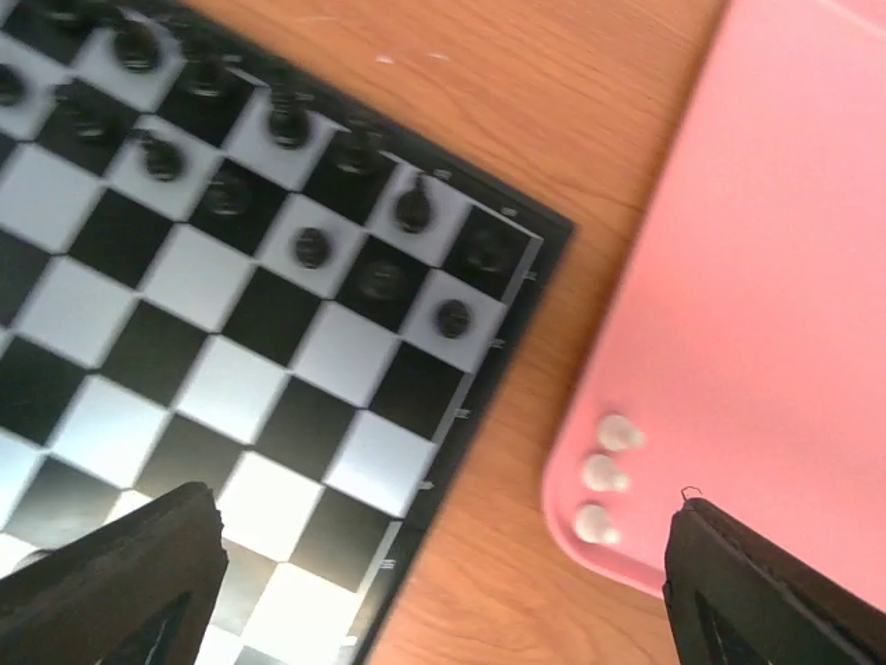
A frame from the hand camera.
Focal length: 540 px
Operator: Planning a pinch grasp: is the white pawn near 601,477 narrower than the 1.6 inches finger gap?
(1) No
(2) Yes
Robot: 2
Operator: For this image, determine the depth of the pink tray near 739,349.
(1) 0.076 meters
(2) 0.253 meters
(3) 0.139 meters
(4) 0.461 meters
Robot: 2
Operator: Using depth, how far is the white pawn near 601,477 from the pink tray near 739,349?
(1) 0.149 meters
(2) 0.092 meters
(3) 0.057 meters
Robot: 2
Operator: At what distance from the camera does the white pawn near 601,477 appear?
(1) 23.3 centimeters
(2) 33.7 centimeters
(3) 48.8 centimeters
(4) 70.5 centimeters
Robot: 1
